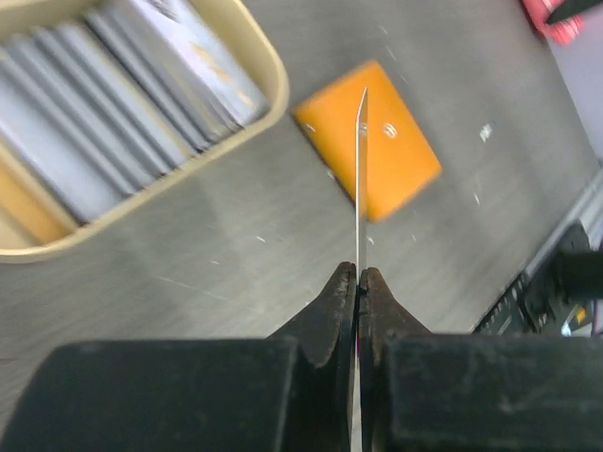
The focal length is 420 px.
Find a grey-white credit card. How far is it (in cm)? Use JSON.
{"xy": [32, 136], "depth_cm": 19.0}
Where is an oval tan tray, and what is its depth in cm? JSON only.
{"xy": [3, 15], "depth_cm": 18.1}
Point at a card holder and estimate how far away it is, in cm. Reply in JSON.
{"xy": [101, 68], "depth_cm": 20.3}
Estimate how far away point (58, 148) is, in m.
0.193
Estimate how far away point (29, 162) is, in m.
0.191
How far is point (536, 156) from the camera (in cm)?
54.6
